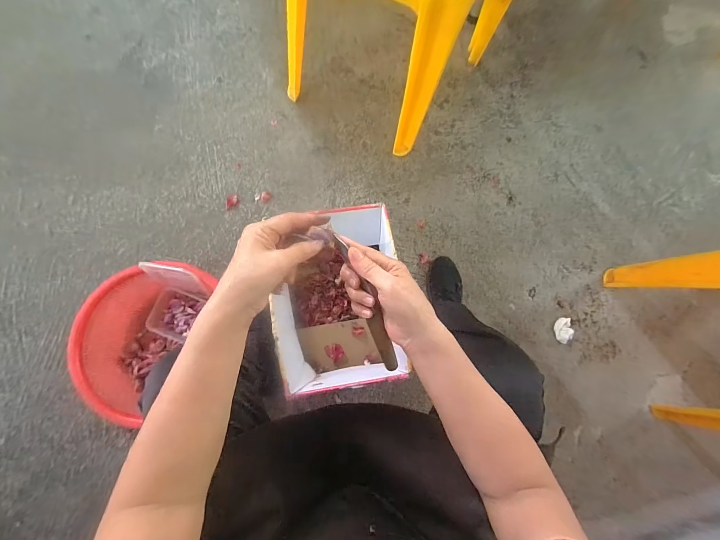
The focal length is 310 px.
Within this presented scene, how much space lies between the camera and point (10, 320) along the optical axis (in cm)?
76.1

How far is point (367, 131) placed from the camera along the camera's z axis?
913mm

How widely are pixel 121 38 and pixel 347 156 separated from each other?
725 millimetres

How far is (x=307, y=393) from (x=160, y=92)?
910mm

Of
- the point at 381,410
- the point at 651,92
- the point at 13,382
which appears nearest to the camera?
the point at 381,410

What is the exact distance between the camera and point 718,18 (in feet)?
3.408

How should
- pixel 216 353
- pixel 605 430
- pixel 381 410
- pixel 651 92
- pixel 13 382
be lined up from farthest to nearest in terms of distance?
pixel 651 92 → pixel 605 430 → pixel 13 382 → pixel 381 410 → pixel 216 353

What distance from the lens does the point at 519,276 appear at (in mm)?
880

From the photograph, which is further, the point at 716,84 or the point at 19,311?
the point at 716,84

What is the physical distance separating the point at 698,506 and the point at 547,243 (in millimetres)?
699

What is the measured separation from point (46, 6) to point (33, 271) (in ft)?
2.489

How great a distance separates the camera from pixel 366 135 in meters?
0.910

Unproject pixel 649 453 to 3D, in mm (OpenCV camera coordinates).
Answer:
(748, 473, 808)

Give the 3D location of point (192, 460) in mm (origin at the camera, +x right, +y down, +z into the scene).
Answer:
(-157, 179, 294)

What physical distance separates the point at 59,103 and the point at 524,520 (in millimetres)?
1317

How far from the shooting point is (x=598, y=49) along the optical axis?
3.375 feet

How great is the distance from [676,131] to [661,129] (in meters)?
0.041

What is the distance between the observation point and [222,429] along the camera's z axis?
0.330 m

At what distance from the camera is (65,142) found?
2.756 ft

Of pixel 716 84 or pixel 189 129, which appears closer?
pixel 189 129

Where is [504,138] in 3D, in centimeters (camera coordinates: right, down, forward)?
(43.6, -39.8, 94.4)

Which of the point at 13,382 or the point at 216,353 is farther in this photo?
the point at 13,382

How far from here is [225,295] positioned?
0.984ft
